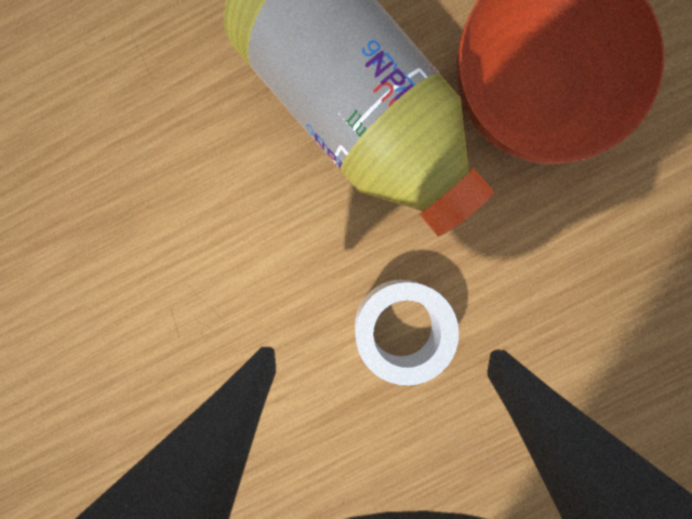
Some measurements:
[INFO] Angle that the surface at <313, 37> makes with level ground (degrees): 16
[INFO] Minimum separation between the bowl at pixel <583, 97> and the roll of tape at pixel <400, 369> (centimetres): 7.2
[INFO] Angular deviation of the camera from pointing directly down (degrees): 1
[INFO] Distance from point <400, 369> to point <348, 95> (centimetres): 12.0
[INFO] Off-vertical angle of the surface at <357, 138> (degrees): 48
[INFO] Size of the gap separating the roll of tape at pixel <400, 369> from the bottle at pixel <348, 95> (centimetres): 2.4
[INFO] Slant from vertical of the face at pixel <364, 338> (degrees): 90
